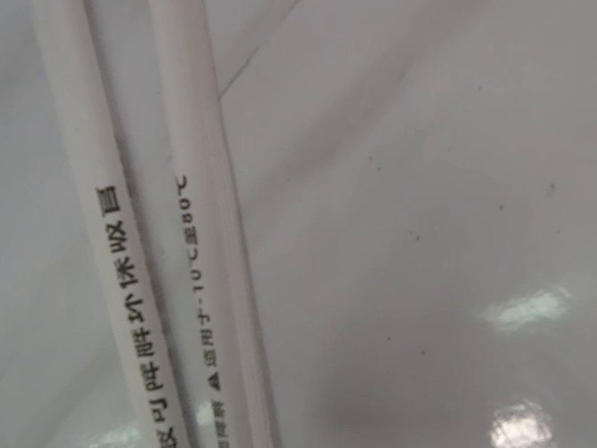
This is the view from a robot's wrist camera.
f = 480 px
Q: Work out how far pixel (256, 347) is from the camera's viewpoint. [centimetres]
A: 11.1 cm
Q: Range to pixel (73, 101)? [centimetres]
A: 11.5 cm
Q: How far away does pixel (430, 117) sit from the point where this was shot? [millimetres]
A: 101 mm
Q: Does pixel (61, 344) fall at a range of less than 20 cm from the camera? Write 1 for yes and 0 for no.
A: 1
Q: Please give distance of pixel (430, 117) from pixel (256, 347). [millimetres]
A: 62 mm
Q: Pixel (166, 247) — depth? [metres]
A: 0.113 m
